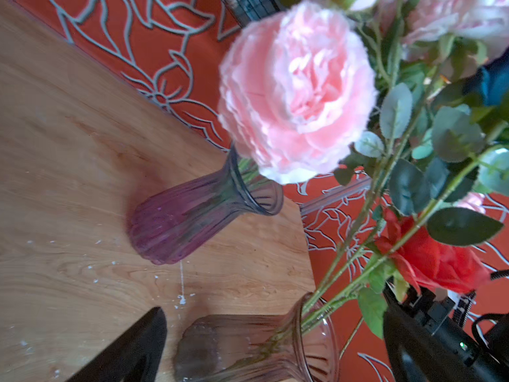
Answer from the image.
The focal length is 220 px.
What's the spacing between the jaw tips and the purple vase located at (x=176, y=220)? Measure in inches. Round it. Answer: It's 9 in.
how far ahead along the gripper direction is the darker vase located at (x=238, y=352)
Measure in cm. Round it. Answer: 10 cm in the pointing direction.
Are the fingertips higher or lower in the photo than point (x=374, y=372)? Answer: In the photo, the fingertips appear higher than point (x=374, y=372).
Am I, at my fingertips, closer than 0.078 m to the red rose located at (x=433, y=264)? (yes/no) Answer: No
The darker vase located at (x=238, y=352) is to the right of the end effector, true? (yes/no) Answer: No
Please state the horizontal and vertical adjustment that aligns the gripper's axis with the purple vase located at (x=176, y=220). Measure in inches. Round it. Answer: You'd move 5 in left and 3 in down.
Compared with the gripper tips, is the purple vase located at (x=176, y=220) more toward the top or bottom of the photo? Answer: The purple vase located at (x=176, y=220) is closer to the top edge than the gripper tips.
